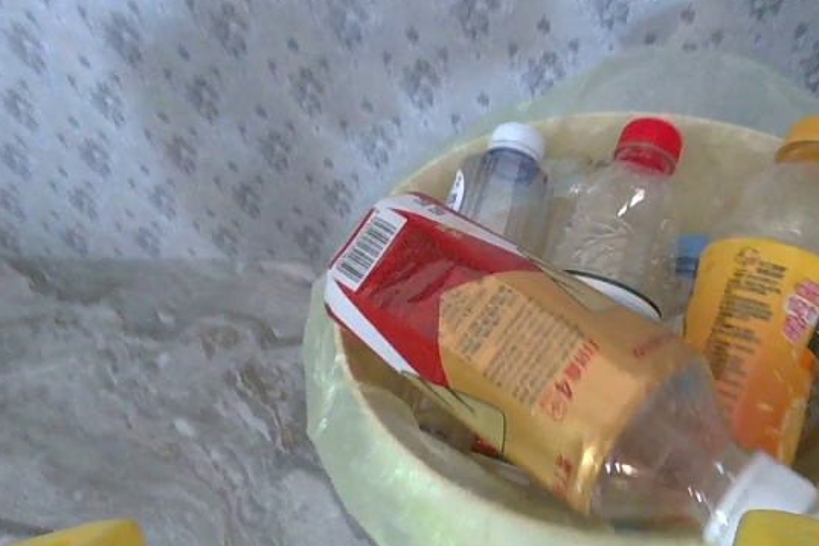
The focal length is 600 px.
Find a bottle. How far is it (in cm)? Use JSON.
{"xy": [783, 258], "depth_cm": 23.8}
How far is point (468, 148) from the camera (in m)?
0.351
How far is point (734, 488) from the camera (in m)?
0.170
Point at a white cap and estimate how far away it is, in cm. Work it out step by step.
Pixel: (517, 136)
Edge pixels: (493, 133), (543, 145)
Apparent size = sqrt((543 - 493)**2 + (145 - 133)**2) = 51 px
Physical size ~ 2.9 cm
Distance = focal length * physical size / apparent size = 600 * 2.9 / 51 = 34.1 cm
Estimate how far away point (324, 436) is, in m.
0.256
